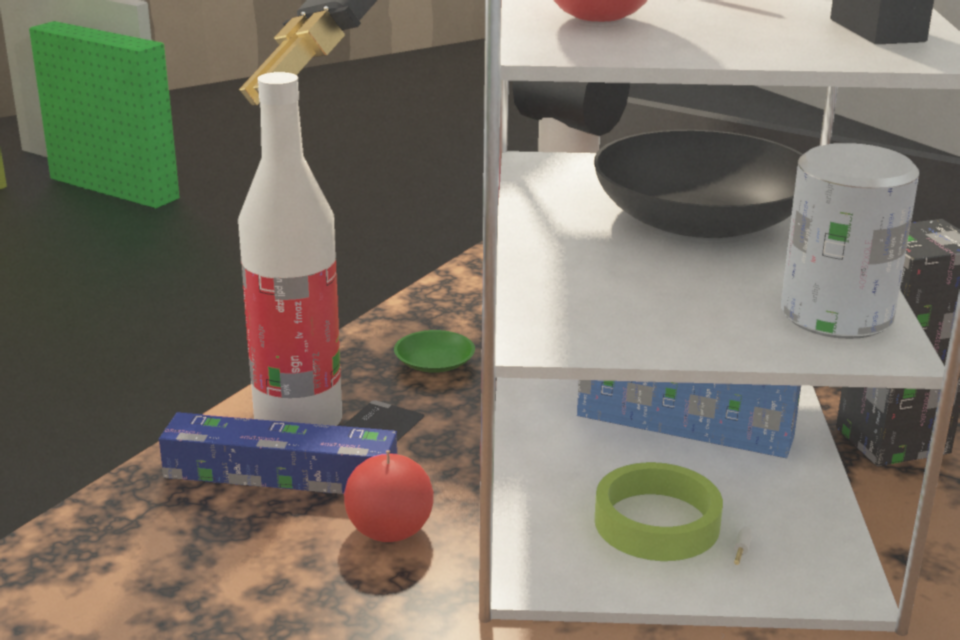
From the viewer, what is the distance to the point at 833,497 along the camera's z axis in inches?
40.33

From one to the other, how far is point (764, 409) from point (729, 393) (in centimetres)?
3.0

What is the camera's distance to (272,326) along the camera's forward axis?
3.487 feet

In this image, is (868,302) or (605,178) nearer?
(868,302)

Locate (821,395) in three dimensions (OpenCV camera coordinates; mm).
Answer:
(307, 68, 1184)

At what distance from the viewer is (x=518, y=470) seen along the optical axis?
3.459 ft

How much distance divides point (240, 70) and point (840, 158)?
3880 millimetres

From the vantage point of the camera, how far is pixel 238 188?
11.716 feet

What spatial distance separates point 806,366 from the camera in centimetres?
81.8

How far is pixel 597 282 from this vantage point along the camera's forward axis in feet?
3.035

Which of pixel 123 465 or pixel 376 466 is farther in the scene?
pixel 123 465

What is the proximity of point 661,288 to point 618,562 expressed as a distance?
201 millimetres

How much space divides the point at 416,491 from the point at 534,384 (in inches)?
9.93

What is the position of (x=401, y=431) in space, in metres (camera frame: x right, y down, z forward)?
(-0.067, 0.095, 1.120)

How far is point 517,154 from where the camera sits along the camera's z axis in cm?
116.3

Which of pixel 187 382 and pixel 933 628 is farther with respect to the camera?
pixel 187 382

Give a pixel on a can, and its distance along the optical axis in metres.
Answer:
[848,239], 0.817 metres

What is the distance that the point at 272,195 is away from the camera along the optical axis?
1.024 meters
